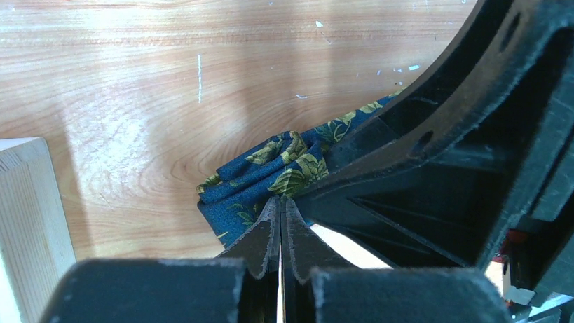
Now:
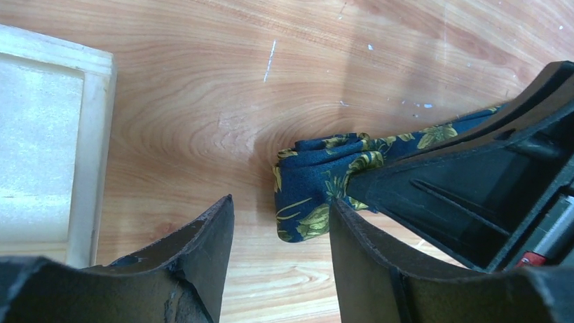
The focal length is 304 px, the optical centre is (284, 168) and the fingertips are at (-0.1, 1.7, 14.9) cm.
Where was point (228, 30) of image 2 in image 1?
[142, 61]
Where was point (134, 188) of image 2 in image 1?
[100, 235]
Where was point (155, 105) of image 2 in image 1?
[94, 157]
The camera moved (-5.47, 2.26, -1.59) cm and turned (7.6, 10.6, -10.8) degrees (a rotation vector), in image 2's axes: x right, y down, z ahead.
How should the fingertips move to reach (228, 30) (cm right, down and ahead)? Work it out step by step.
In image 1: (142, 61)
Lens distortion: small
With the camera's turn undone = (142, 61) rotated by (-7.6, -10.6, 10.8) degrees = (96, 65)
Shift in x = 96 - 228 = -132 px
Pixels from centre = 96 - 284 = -188 px
Depth = (focal length * move right - pixels from centre * move ahead) / shift = (304 * (-5.47) - (-188) * (-1.59)) / (-132) = (-1662.88 - 298.92) / (-132) = -1961.8 / (-132) = 14.9 cm
Right of the camera = (x - centre x) * depth / focal length = (228 - 284) * 14.9 / 304 = -2.7 cm
Down from the camera = (y - centre y) * depth / focal length = (30 - 168) * 14.9 / 304 = -6.8 cm
Offset = (right, down, depth) - fingertips = (-2.7, -6.8, 14.9) - (-0.1, 1.7, 14.9) = (-2.6, -8.5, 0.0) cm
Between the fingers? no
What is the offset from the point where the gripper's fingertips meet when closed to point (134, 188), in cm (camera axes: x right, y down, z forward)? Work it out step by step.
In image 1: (100, 235)
Lens distortion: small
With the camera's turn undone = (100, 235) rotated by (-7.6, -10.6, 10.8) degrees = (-12, 243)
Shift in x = -12 - 134 = -146 px
Pixels from centre = -12 - 284 = -296 px
Depth = (focal length * move right - pixels from centre * move ahead) / shift = (304 * (-5.47) - (-296) * (-1.59)) / (-146) = (-1662.88 - 470.64) / (-146) = -2133.52 / (-146) = 14.6 cm
Right of the camera = (x - centre x) * depth / focal length = (134 - 284) * 14.6 / 304 = -7.2 cm
Down from the camera = (y - centre y) * depth / focal length = (188 - 168) * 14.6 / 304 = 1.0 cm
Offset = (right, down, depth) - fingertips = (-7.2, 1.0, 14.6) - (-0.1, 1.7, 14.9) = (-7.1, -0.7, -0.3) cm
Between the fingers? no
